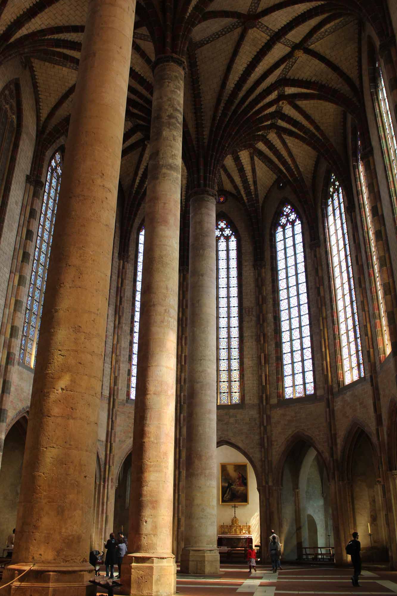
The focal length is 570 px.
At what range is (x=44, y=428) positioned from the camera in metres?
6.06

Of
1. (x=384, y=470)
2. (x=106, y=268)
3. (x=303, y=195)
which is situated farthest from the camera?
(x=303, y=195)

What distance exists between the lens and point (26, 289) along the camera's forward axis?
19335 millimetres

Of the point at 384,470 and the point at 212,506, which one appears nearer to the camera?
the point at 212,506

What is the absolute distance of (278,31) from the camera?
19.5 metres

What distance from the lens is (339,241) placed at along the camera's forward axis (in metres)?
23.7

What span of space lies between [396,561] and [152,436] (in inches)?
426

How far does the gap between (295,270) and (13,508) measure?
15.5m

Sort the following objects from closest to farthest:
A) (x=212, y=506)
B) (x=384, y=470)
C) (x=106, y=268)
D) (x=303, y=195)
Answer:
(x=106, y=268)
(x=212, y=506)
(x=384, y=470)
(x=303, y=195)

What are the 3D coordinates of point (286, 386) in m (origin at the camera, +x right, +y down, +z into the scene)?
(3.87, 3.88, 25.01)

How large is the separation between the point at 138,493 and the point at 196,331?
706 cm

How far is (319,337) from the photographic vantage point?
24.0 m

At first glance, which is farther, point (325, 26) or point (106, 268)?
point (325, 26)

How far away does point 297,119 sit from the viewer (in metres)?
23.3

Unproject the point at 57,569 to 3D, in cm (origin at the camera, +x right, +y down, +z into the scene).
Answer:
(-136, 263, 557)

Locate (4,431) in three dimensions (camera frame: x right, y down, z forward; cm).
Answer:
(-596, 410, 1755)

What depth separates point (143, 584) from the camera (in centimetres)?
959

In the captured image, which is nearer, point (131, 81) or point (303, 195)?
point (131, 81)

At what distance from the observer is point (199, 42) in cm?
1919

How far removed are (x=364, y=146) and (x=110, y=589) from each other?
16194 millimetres

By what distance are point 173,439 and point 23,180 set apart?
13.0 meters

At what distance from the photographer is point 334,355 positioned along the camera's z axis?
2314 centimetres

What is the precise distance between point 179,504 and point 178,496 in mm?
343
